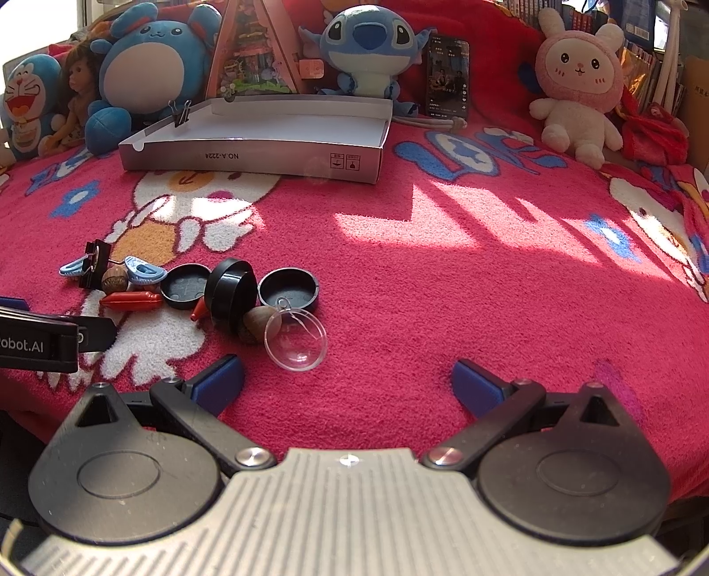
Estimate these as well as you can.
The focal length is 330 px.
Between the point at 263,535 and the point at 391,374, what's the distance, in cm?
11.7 centimeters.
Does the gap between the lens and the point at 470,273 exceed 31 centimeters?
No.
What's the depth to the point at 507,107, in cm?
48.1 centimeters.
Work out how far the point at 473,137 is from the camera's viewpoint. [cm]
41.9 centimeters.
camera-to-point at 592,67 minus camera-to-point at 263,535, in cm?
29.5 centimeters.
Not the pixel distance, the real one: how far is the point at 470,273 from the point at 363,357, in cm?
9.7 centimeters.
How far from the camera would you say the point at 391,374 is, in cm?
14.9 centimeters.
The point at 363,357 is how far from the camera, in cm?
15.6 centimeters.
